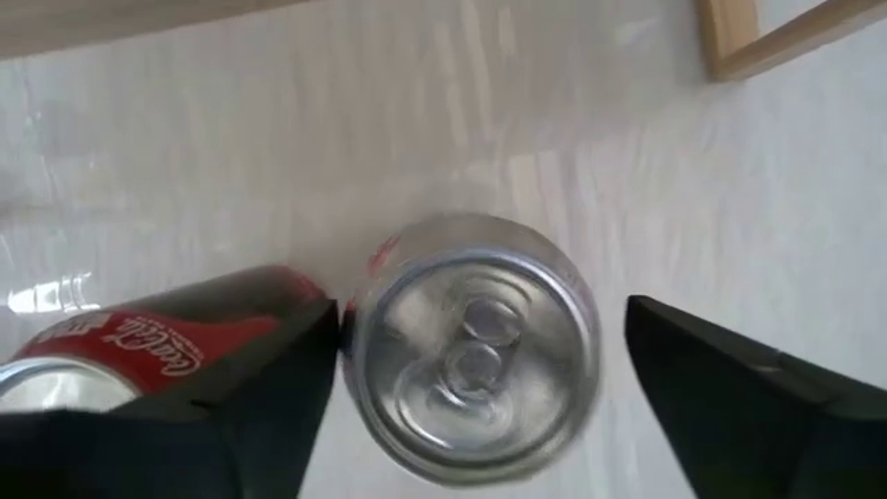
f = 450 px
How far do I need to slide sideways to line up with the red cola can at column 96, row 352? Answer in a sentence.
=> The off-center distance of the red cola can at column 96, row 352 from the gripper centerline is 86mm to the left.
